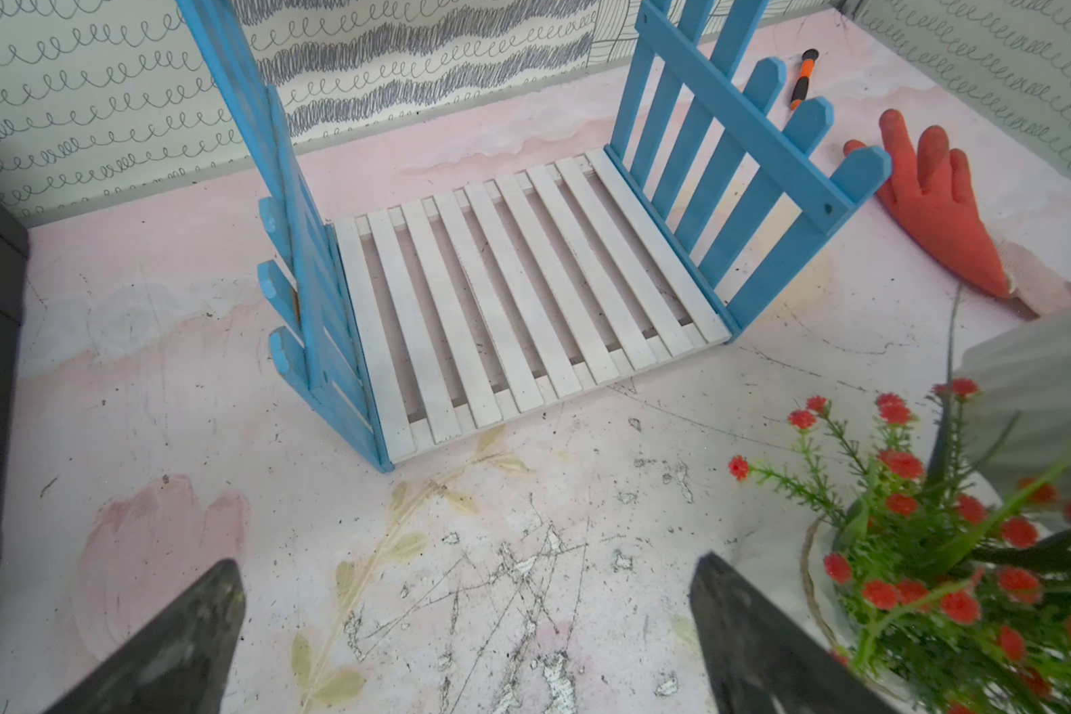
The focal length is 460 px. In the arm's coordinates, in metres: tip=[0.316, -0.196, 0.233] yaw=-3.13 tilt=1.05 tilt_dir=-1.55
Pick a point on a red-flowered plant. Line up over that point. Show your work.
Red-flowered plant: at (988, 609)
Spot straight below the gripper: (476, 625)
Offset right in the picture ≈ 0.173 m
Offset up in the picture ≈ -0.001 m
Picture right, in the arm's axes = (cos(yaw), sin(yaw)) = (cos(-3.13), sin(-3.13)) = (-1.000, -0.012)
Picture up, in the arm's axes = (-sin(yaw), cos(yaw)) = (0.012, -1.000)
Move = offset right × picture right + offset up × picture up = 0.173 × (-1.000, -0.012) + (-0.001) × (0.012, -1.000) = (-0.173, -0.001) m
New position = tip + move = (0.316, -0.196) + (-0.173, -0.001) = (0.143, -0.197) m
Distance to move = √((-0.173)² + (-0.001)²) = 0.173 m
Already lined up (within 0.02 m)? 0.173 ≥ 0.02, so no
